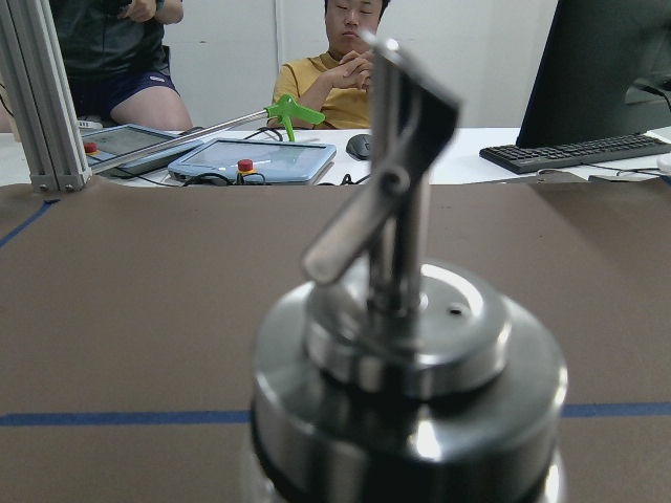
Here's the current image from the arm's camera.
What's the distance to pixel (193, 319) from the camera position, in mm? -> 393 mm
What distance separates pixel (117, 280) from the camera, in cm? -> 44.5 cm
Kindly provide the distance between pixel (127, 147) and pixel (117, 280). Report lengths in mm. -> 723 mm
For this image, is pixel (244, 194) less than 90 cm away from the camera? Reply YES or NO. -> YES
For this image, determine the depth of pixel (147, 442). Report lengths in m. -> 0.285 m
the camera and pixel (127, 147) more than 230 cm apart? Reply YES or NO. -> NO
